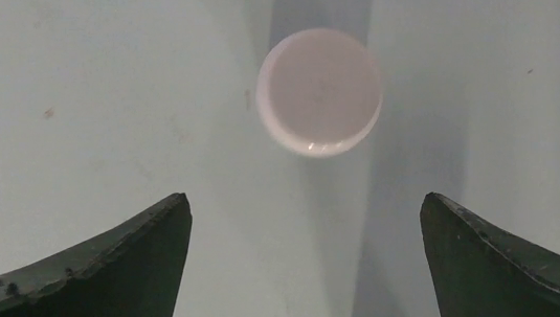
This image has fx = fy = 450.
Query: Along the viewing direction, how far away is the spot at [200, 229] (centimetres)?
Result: 24.4 cm
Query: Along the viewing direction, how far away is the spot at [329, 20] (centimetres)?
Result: 23.5 cm
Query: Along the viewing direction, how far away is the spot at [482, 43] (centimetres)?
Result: 23.3 cm
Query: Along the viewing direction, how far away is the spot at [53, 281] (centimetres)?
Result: 8.1 cm
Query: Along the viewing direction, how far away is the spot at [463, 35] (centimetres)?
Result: 23.3 cm
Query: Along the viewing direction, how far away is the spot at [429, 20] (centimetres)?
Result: 23.3 cm
